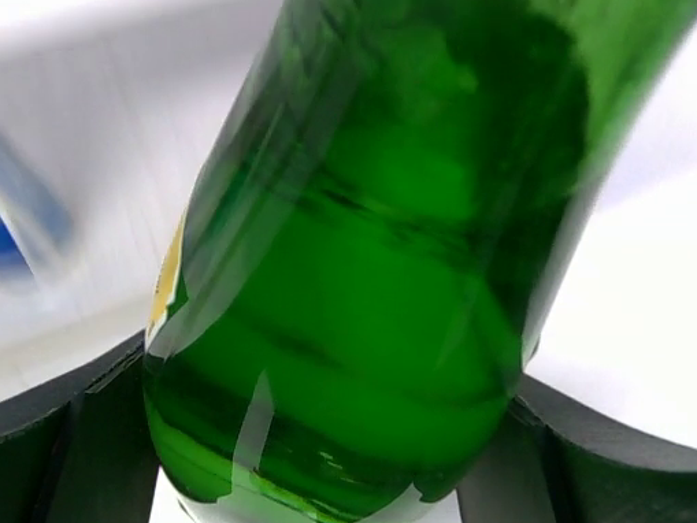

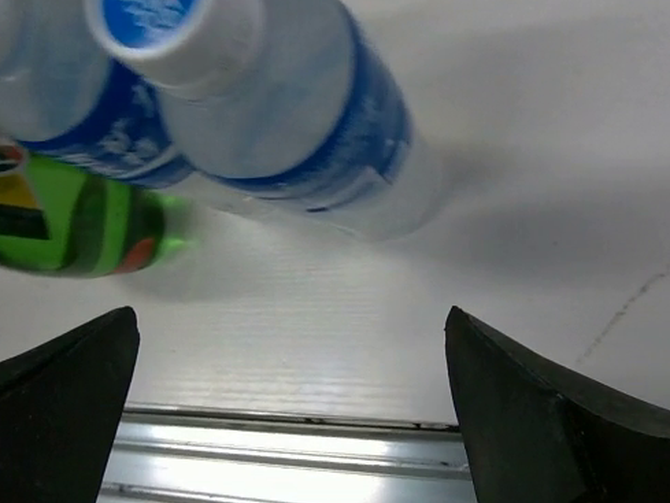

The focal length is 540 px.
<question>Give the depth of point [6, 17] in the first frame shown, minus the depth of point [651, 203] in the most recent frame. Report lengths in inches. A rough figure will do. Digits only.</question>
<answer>6</answer>
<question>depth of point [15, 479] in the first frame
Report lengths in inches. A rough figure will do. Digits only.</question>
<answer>3</answer>
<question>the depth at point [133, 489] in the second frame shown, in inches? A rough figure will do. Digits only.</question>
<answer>13</answer>
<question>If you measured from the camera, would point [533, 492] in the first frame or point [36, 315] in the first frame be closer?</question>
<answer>point [533, 492] in the first frame</answer>
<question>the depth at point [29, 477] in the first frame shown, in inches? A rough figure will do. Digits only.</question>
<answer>3</answer>
